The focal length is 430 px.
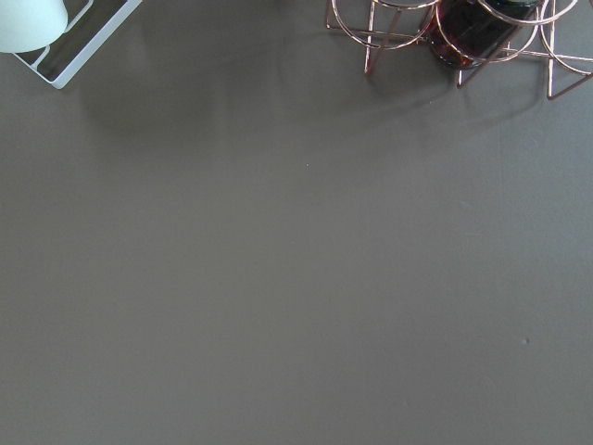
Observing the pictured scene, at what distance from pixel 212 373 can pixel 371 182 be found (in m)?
0.225

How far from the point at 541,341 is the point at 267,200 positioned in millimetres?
285

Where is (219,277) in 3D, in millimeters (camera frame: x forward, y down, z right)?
(390, 48, -70)

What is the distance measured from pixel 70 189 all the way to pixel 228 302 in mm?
176

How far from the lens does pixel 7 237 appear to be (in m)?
0.385

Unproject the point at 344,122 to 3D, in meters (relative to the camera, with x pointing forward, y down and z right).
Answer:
(0.405, -0.096, 0.044)

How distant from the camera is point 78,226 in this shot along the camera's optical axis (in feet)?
1.275

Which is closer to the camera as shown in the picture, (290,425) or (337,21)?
(290,425)

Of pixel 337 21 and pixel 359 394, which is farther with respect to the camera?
pixel 337 21

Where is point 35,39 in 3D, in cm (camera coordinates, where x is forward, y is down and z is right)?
(30.6, -13.3, -18.7)

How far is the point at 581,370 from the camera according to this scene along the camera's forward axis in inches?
15.61

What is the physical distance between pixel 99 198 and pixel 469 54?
13.70 inches

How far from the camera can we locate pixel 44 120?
15.53 inches

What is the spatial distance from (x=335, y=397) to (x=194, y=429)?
0.421 feet

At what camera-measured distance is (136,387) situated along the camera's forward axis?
380 millimetres

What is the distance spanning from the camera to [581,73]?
0.417 meters

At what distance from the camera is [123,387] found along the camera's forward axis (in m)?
0.379

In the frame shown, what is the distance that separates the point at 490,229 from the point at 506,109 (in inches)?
4.59

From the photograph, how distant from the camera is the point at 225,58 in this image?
405 mm

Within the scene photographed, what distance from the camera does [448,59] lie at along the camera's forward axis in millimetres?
401
